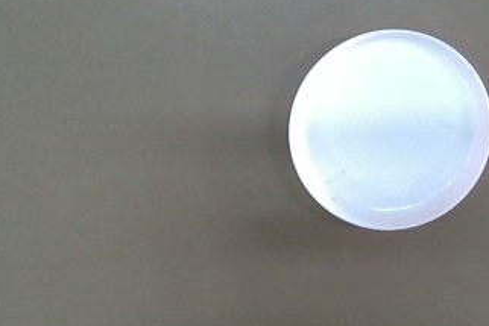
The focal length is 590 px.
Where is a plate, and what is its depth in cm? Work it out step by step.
Pixel: (392, 111)
Endpoints: (391, 31), (391, 229)
Apparent size = 229 - 31 = 198 px
Physical size: about 18.3 cm
Distance from the camera = focal length * physical size / apparent size = 590 * 18.3 / 198 = 54.5 cm
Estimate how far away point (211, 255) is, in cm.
58.3
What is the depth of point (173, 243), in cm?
58.0
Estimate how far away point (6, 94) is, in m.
0.546
